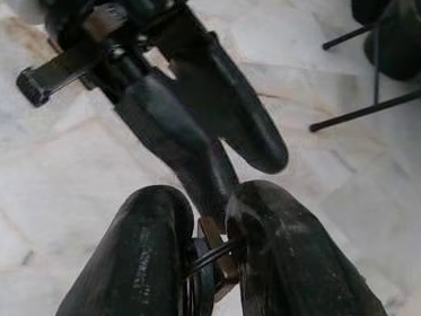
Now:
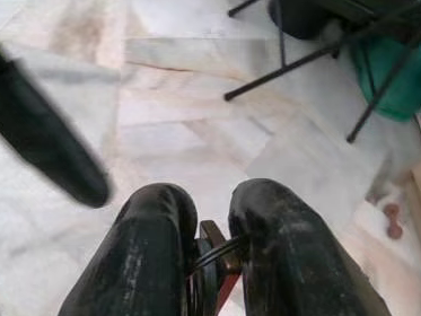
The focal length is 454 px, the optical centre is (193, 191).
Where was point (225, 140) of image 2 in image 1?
[305, 171]
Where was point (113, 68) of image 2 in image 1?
hidden
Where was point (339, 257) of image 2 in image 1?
on the gripper
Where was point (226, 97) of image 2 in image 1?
[311, 128]
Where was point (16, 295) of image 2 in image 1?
hidden
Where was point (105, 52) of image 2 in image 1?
hidden
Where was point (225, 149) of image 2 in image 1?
[304, 180]
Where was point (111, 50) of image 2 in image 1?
hidden
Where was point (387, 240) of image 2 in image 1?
out of view
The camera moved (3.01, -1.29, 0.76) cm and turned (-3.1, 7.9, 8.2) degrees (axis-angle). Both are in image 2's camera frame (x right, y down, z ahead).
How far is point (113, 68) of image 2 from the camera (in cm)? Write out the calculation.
Same point in image 1: hidden, so can't triangulate
Depth by eye ≈ 121.9 cm
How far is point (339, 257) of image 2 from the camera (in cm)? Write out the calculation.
Same point in image 1: it moves with the camera, so can't triangulate
Depth by eye ≈ 6.8 cm
